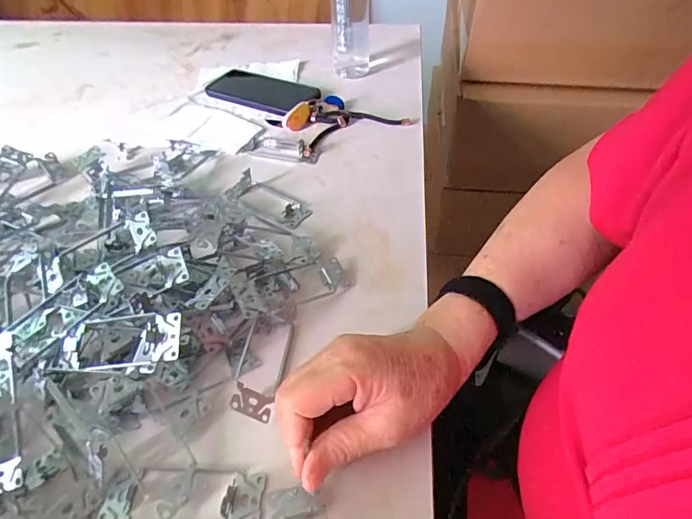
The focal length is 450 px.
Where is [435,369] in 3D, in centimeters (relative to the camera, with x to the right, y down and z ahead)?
(5.9, 7.2, 29.5)

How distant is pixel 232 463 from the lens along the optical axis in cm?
31.4

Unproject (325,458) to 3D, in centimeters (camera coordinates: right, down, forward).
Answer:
(-1.3, 12.2, 27.5)

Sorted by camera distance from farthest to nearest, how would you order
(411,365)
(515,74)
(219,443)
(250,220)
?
(515,74) > (250,220) > (219,443) > (411,365)

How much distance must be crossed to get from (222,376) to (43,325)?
14.0 cm

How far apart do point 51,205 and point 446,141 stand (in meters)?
0.679

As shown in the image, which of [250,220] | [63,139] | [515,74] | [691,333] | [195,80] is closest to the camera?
[691,333]

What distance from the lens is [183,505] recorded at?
0.294 meters

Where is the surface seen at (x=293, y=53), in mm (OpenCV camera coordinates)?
(-86, -338, 734)

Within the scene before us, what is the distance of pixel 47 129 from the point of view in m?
0.652

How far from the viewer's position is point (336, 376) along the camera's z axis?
0.276m

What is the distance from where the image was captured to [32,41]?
2.580 feet

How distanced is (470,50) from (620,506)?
29.49 inches

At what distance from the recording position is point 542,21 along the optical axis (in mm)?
722

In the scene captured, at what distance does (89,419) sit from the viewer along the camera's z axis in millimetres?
329

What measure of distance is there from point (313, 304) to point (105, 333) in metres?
0.167

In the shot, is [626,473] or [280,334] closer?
[626,473]

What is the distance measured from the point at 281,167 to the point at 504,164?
1.772 ft

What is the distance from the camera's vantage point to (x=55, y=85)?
2.295 feet

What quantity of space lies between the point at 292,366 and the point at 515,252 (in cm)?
19.9

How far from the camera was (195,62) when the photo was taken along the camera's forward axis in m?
0.742

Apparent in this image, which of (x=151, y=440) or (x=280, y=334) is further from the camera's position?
(x=280, y=334)

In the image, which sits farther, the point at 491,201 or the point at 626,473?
the point at 491,201
